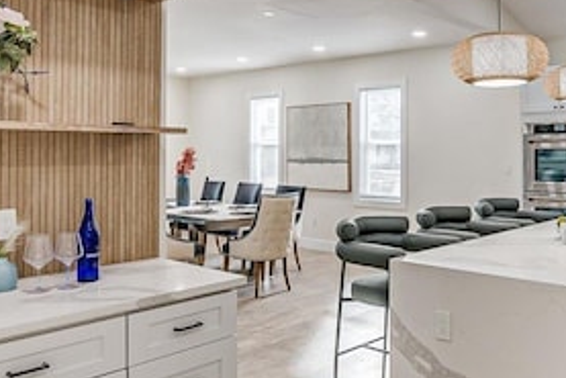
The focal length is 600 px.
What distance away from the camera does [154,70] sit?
293cm

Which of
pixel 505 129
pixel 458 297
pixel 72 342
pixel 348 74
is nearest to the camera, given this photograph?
pixel 72 342

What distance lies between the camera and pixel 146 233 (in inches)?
117

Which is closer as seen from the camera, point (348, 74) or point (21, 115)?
point (21, 115)

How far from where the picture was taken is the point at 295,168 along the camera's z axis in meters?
8.77

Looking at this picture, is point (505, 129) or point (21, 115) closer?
point (21, 115)

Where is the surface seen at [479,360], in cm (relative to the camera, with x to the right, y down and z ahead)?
(83, 72, 246)

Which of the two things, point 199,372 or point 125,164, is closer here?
point 199,372

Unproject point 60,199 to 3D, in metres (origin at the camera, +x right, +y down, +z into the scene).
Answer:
(-0.90, 0.03, 2.70)

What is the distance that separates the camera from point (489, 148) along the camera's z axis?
255 inches

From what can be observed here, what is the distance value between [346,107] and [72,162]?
5.61 meters

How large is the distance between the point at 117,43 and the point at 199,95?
25.2 feet

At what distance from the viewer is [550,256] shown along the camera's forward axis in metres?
2.79

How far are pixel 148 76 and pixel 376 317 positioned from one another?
2.86m

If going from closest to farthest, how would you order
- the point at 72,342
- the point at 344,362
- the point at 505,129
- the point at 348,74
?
the point at 72,342 → the point at 344,362 → the point at 505,129 → the point at 348,74

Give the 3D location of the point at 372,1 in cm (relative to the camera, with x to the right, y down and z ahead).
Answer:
(76, -157, 483)

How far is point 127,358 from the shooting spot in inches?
86.2

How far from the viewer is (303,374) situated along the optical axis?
153 inches

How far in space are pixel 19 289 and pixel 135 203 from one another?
0.66 m

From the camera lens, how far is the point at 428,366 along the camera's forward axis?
2656 mm

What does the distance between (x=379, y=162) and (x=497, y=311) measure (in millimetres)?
5461

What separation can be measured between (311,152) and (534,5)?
3827 mm

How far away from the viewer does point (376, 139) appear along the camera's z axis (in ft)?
25.5
